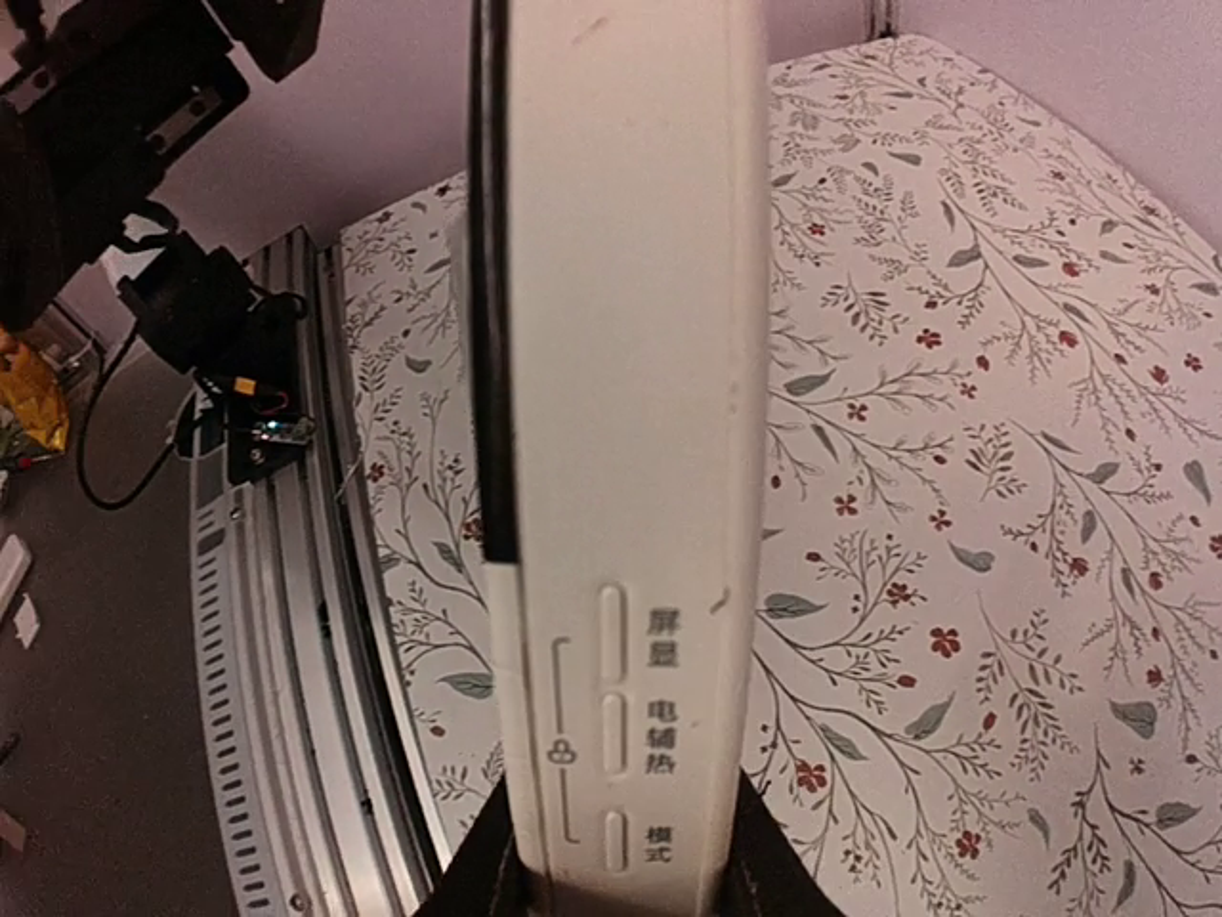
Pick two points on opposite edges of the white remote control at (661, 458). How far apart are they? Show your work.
Actual span ≈ 2.3 cm
Edge pixels: (480, 458), (760, 458)
Apparent span = 760 - 480 = 280 px
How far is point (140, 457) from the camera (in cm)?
48.8
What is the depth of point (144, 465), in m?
0.483
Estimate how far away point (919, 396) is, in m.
0.367
